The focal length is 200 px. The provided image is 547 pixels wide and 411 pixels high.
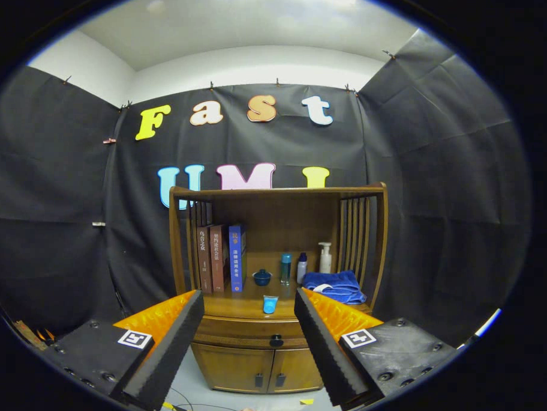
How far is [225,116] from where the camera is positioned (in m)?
1.191

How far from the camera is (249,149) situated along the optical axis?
1.161 m

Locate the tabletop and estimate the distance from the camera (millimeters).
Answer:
[234,306], 509 millimeters

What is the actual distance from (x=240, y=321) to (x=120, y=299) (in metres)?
1.221

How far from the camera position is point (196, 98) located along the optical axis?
1.208 metres

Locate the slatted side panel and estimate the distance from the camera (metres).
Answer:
(357, 235), 0.626 metres

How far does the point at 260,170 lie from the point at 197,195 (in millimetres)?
701

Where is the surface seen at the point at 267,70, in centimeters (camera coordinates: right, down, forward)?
(-0.6, -132.9, 130.4)

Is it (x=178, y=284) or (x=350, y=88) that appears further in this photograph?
(x=350, y=88)

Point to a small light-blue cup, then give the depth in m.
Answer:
(270, 303), 0.494 m

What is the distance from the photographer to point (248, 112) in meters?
1.206

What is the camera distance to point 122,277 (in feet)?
3.219

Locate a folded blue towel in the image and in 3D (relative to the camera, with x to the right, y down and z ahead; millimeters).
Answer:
(336, 287), at (193, 274, 517)

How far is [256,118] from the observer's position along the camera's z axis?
3.945ft

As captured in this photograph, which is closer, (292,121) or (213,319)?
(213,319)

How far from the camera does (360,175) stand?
114.8cm

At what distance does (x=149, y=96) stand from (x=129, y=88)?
1.521 feet

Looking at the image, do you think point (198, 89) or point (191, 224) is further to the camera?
point (198, 89)

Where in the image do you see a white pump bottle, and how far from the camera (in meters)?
[325, 258], 0.692 meters

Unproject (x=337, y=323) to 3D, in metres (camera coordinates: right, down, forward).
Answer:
(0.037, 0.072, 0.084)

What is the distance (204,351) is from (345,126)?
5.114ft

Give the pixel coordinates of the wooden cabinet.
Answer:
(252, 364)

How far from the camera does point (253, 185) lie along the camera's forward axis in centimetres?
112.4
